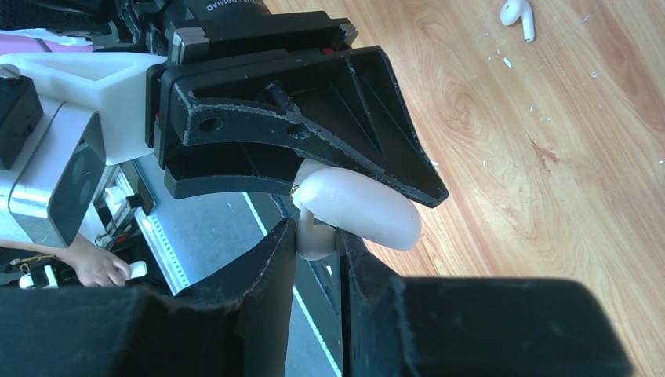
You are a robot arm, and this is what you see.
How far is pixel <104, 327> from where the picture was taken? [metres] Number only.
0.032
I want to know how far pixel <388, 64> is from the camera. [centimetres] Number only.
16.1
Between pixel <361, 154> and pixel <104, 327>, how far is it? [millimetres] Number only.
120
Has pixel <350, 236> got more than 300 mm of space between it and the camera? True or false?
False
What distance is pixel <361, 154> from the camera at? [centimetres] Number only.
14.4
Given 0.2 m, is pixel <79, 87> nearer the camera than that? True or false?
True
